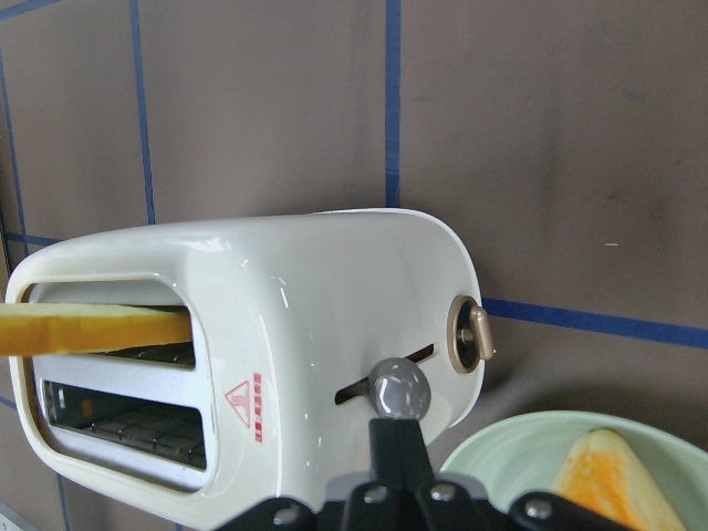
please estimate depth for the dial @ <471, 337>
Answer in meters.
roughly 0.253 m

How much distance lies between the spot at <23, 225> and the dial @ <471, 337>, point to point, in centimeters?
roughly 56.0 cm

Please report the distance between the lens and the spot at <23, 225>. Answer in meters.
roughly 0.586 m

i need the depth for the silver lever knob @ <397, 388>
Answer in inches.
roughly 6.9 in

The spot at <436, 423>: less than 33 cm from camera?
yes

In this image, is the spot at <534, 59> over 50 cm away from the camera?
no

